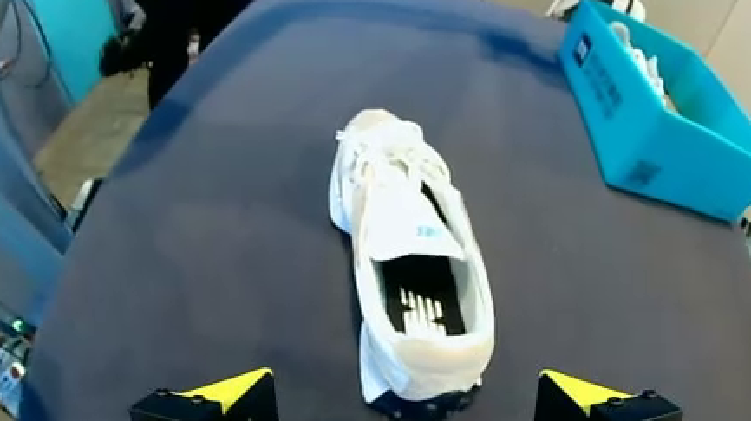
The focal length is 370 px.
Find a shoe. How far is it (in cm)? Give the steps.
Location: (404, 181)
Edge pixels: (354, 262), (474, 240)
Apparent size = √((474 - 354)² + (262 - 240)²) = 122 px
Physical size ≈ 8.3 cm
Depth = focal length · physical size / apparent size = 370 · 8.3 / 122 = 25.2 cm
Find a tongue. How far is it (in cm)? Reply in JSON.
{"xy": [404, 226], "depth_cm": 23.9}
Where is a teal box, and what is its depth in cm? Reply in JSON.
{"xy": [701, 160], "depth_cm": 35.6}
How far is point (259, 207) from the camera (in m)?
0.348
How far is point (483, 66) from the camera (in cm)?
54.1
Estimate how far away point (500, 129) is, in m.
0.458
